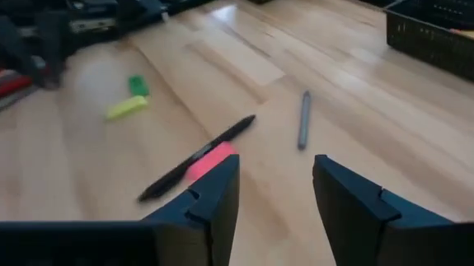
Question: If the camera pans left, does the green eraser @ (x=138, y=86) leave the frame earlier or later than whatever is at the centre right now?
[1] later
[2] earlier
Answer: [1] later

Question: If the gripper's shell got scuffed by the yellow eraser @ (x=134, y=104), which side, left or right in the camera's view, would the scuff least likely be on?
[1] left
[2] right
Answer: [2] right

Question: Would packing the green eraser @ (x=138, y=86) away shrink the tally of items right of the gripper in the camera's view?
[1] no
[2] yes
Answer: [1] no

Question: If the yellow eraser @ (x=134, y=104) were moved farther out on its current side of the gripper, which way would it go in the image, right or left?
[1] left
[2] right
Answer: [1] left

